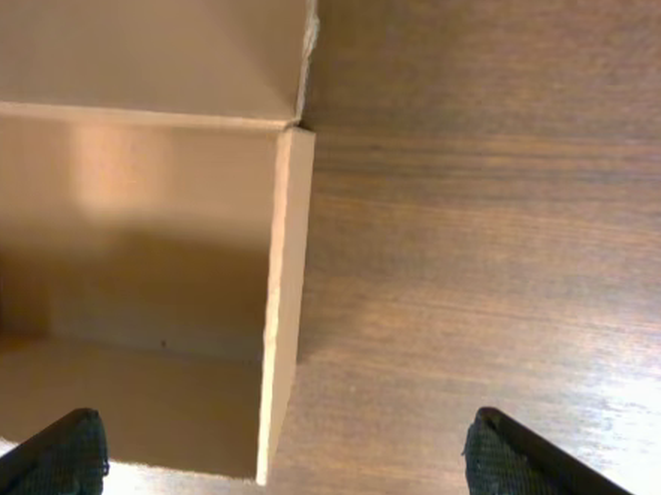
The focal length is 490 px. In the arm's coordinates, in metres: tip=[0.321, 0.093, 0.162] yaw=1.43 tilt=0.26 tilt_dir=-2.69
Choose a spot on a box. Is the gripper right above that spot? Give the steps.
Box: pixel (59, 208)
Spot straight below the gripper: (338, 247)
Offset right in the picture ≈ -0.162 m
Offset up in the picture ≈ 0.015 m
Picture right, in the arm's axes = (cos(yaw), sin(yaw)) = (cos(1.43), sin(1.43)) = (0.140, 0.990)
Picture up, in the arm's axes = (-sin(yaw), cos(yaw)) = (-0.990, 0.140)
Move = offset right · picture right + offset up · picture up = -0.162 · (0.140, 0.990) + 0.015 · (-0.990, 0.140) = (-0.038, -0.158) m
New position = tip + move = (0.321, 0.093) + (-0.038, -0.158) = (0.283, -0.065) m
Distance to move = √((-0.038)² + (-0.158)²) = 0.163 m
Lined up (within 0.02 m)? 0.163 ≥ 0.02, so no
